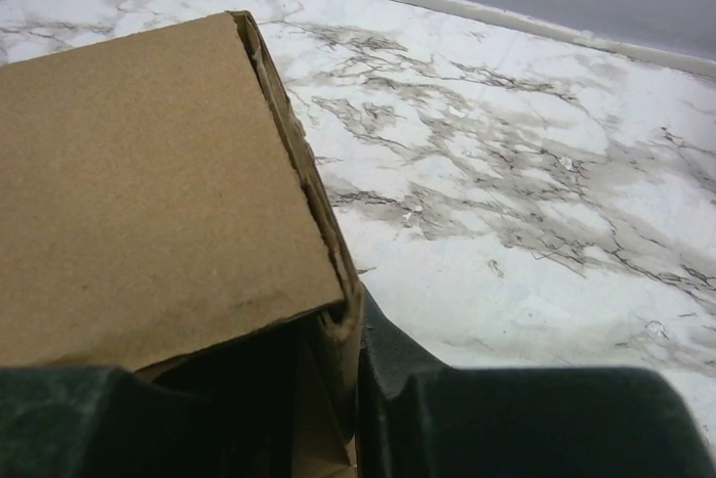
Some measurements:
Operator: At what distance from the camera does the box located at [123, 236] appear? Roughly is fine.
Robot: 9 centimeters
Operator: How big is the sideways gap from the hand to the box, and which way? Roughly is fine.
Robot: 4 centimeters to the left
